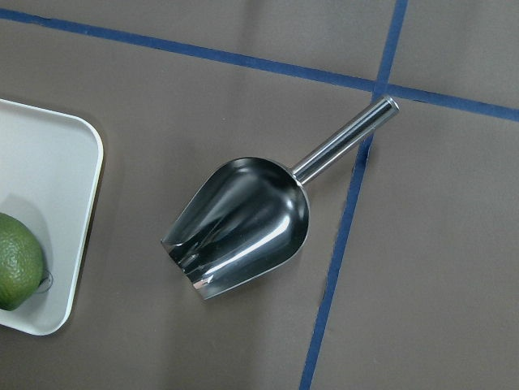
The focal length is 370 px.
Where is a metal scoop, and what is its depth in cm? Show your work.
Pixel: (244, 227)
Edge pixels: (182, 271), (394, 100)
Apparent size = √((394 - 182)² + (271 - 100)²) = 272 px
Actual size ≈ 23.9 cm
Distance from the camera = focal length · actual size / apparent size = 370 · 23.9 / 272 = 32.5 cm
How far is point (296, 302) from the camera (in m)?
0.355
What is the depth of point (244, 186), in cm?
32.0
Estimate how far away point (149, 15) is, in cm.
36.2
